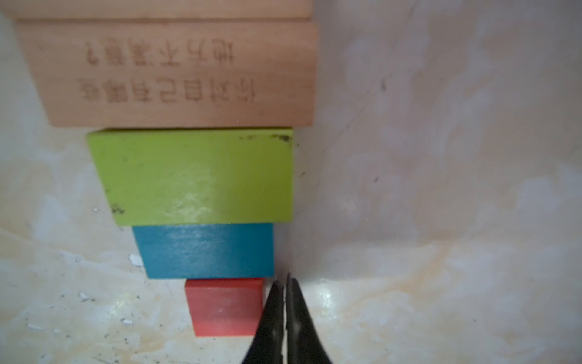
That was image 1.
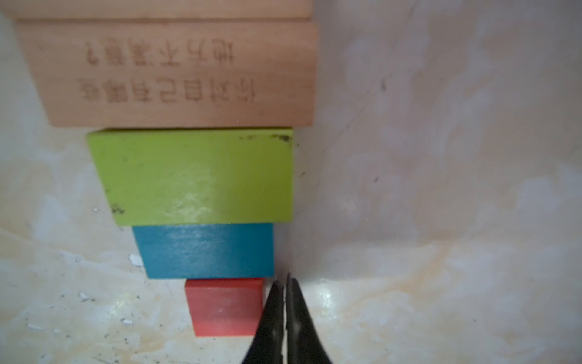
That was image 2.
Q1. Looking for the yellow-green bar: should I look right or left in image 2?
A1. left

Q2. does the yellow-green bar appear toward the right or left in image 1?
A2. left

